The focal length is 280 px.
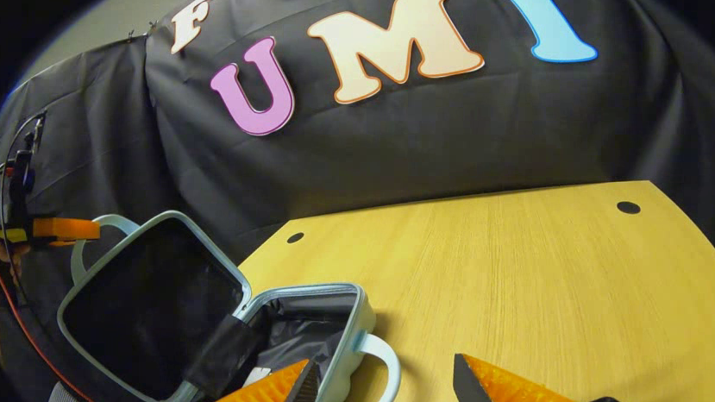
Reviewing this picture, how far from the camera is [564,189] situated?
55.4 cm

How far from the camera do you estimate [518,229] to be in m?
0.47

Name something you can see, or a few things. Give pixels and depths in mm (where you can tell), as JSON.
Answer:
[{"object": "wooden table", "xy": [561, 291], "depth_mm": 299}, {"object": "small pale-blue suitcase", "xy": [337, 321], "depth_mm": 379}, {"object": "red cable", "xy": [13, 306]}]

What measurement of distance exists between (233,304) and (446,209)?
1.749 ft

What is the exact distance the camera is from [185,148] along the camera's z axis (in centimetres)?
89.3

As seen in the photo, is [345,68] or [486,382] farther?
[345,68]

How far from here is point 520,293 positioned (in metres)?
0.33

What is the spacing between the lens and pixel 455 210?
630 mm

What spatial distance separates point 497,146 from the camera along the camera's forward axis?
0.60 m

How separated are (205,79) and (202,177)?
16.06 inches

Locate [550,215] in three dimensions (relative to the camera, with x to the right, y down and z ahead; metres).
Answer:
(0.405, 0.017, 0.480)

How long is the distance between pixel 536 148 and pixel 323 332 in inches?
25.54

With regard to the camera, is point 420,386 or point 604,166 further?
point 604,166

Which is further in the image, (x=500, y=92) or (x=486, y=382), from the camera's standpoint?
(x=500, y=92)

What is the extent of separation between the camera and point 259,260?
72.6cm

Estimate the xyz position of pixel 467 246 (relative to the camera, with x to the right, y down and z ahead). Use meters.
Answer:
(0.208, 0.093, 0.487)

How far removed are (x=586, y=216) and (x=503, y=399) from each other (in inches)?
21.71

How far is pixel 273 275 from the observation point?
24.66 inches
